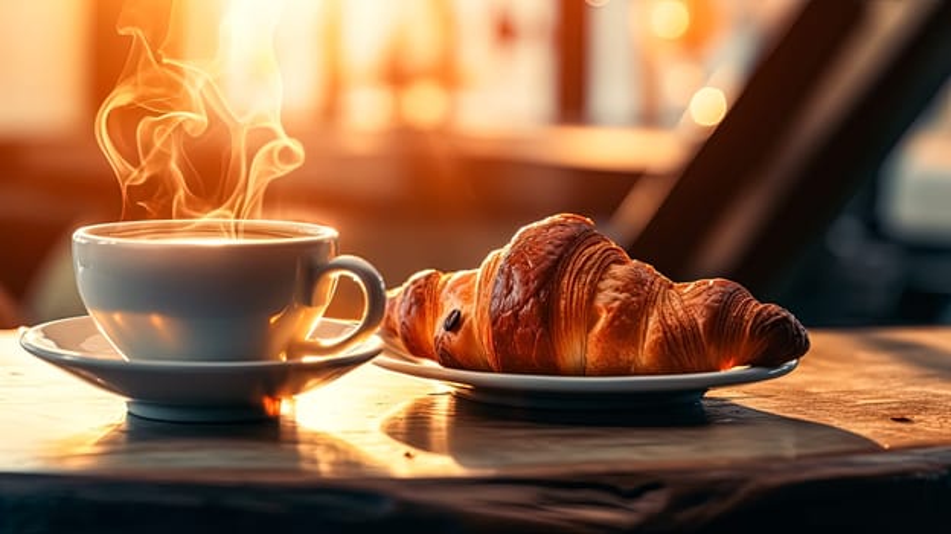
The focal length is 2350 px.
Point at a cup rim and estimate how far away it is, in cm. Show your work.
Location: (247, 225)
Edges: (73, 234), (336, 231)
Size in the image = √((336 - 73)² + (234 - 231)²) = 263 px
Physical size ≈ 9.7 cm
Distance = focal length × physical size / size in the image = 2350 × 9.7 / 263 = 86.7 cm
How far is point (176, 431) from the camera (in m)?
0.822
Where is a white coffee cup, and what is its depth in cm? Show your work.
Location: (217, 287)
Edges: (76, 281), (384, 296)
Size in the image = √((384 - 76)² + (296 - 281)²) = 308 px
Physical size ≈ 11.0 cm
Distance = focal length × physical size / size in the image = 2350 × 11.0 / 308 = 83.9 cm
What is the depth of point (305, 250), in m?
0.847
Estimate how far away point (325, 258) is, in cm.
85.9
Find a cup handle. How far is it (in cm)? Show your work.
Location: (369, 310)
Edges: (319, 354), (369, 263)
Size in the image = √((369 - 319)² + (354 - 263)²) = 104 px
Physical size ≈ 3.8 cm
Distance = focal length × physical size / size in the image = 2350 × 3.8 / 104 = 85.9 cm
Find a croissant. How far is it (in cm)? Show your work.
Location: (584, 312)
Edges: (389, 299), (806, 333)
Size in the image = √((806 - 389)² + (333 - 299)²) = 418 px
Physical size ≈ 15.5 cm
Distance = focal length × physical size / size in the image = 2350 × 15.5 / 418 = 87.1 cm
